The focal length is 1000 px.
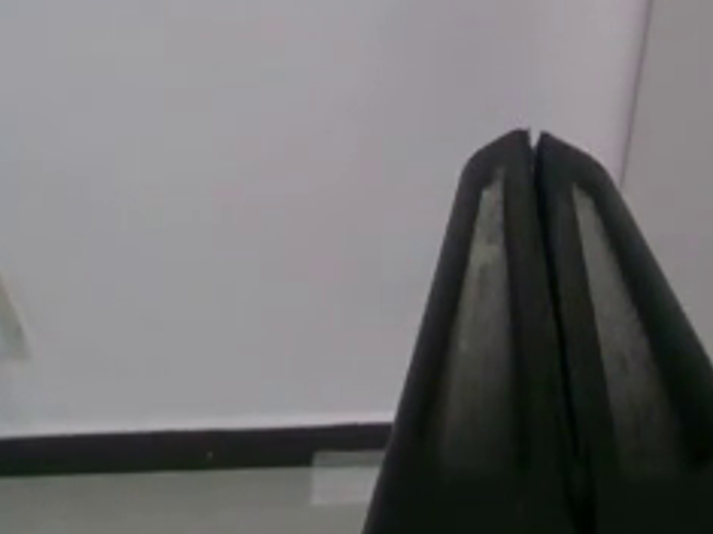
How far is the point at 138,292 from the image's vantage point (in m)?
0.905

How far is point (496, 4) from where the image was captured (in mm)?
683

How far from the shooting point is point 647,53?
2.256ft

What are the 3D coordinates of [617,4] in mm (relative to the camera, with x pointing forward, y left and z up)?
(681, -183, 184)

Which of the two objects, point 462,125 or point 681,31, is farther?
point 462,125

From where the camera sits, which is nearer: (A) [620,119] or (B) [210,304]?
(A) [620,119]

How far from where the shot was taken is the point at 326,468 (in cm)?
109.3

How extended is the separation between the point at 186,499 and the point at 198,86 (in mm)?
508

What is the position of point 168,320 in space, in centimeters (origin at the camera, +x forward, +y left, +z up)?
(93.4, 16.9, -4.7)

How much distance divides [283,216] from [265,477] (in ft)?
1.206

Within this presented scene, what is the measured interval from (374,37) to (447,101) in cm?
7.9

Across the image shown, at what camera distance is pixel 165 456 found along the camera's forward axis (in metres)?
1.080

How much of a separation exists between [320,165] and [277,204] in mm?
56

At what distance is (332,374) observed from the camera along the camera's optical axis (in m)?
0.993

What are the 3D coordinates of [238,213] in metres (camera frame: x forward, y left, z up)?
(0.834, 0.096, 0.044)

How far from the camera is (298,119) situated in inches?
29.93

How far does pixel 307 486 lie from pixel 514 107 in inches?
20.21

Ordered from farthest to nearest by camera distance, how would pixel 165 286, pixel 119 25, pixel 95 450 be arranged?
pixel 95 450
pixel 165 286
pixel 119 25

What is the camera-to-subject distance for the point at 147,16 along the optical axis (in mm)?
696

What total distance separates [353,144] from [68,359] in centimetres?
37.8

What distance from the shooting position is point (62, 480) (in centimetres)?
110.4

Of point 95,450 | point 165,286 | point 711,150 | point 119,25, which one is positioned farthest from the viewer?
point 95,450
